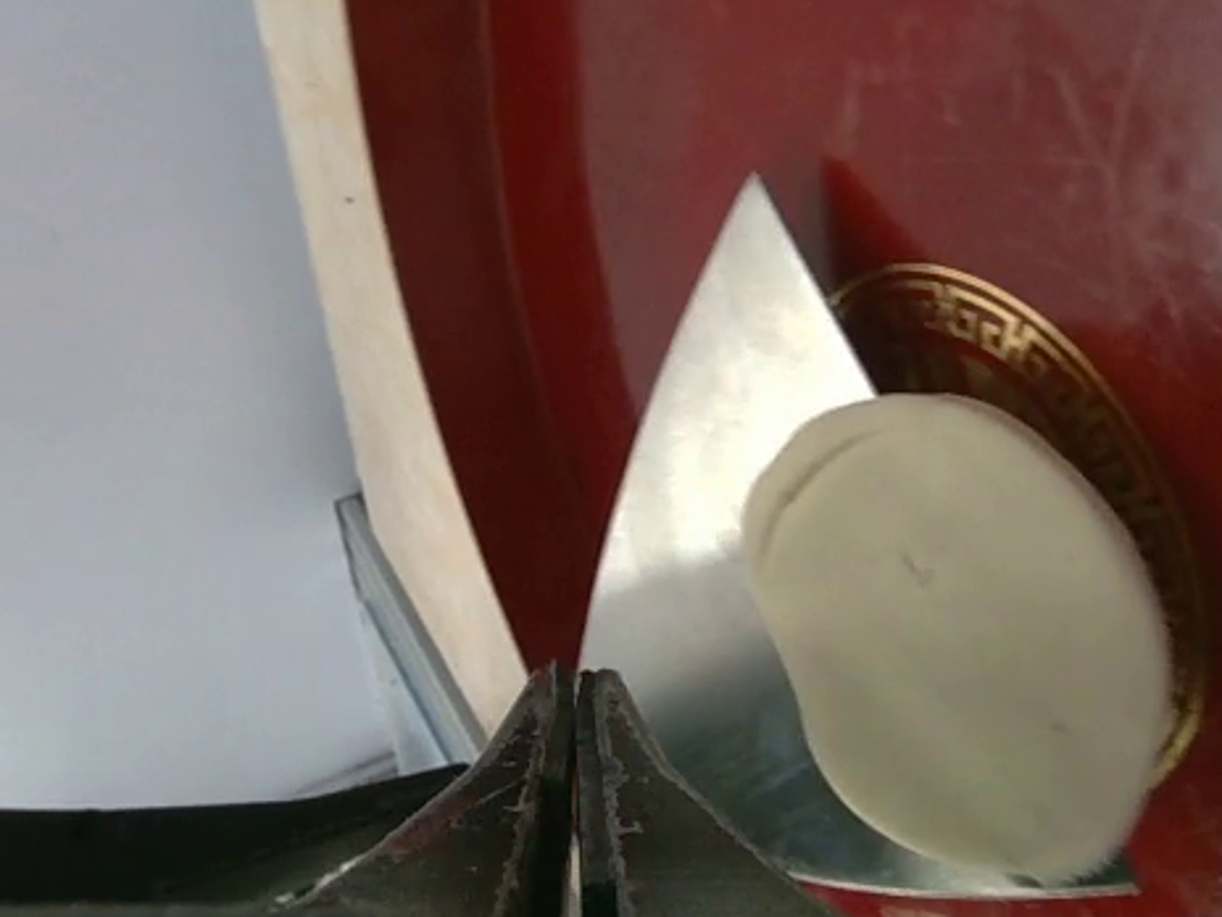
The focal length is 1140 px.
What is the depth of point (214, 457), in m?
0.60
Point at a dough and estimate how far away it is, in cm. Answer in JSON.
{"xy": [946, 565], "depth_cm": 11.5}
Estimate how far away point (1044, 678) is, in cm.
11.0
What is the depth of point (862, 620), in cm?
12.3
